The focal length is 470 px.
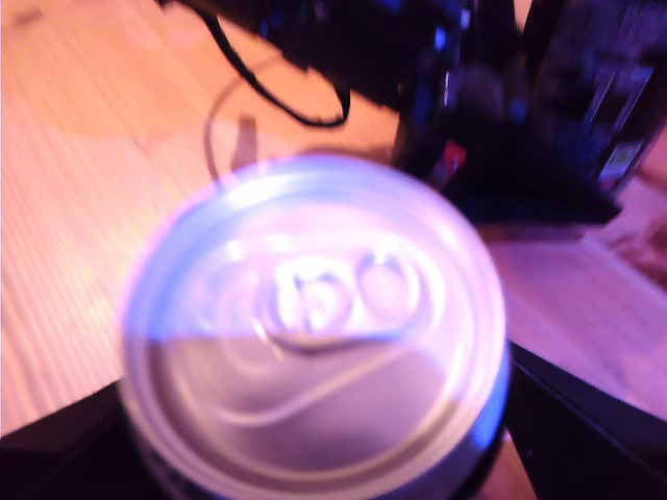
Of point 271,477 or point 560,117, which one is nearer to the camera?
point 271,477

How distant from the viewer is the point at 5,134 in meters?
0.263

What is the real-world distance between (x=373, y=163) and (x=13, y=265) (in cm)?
17.4

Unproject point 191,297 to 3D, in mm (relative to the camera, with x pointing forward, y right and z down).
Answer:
(71, -23, 7)

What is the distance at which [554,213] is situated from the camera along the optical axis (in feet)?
0.615

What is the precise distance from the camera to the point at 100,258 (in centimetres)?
21.3

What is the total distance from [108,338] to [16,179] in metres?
0.115

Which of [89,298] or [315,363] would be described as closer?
[315,363]

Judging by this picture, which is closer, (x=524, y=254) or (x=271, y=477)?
(x=271, y=477)

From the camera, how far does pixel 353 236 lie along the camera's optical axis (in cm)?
7.6

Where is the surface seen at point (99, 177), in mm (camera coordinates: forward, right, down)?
(241, -123, -38)

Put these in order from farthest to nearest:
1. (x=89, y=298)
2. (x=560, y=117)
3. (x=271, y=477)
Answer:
(x=89, y=298) → (x=560, y=117) → (x=271, y=477)

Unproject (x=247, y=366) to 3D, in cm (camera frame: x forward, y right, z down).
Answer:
(6.7, -1.3, 1.6)

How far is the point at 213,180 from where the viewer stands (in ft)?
0.783

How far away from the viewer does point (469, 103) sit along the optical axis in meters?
0.134

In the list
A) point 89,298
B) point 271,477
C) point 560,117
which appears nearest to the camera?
point 271,477

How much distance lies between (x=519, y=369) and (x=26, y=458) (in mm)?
99

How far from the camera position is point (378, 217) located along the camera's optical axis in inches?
3.04

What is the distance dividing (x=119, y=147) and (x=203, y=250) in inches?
8.31

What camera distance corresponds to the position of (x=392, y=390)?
6.5 centimetres

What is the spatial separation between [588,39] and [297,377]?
15.5 cm

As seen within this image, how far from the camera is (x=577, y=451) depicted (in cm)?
9.3

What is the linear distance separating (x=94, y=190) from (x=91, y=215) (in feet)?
0.055
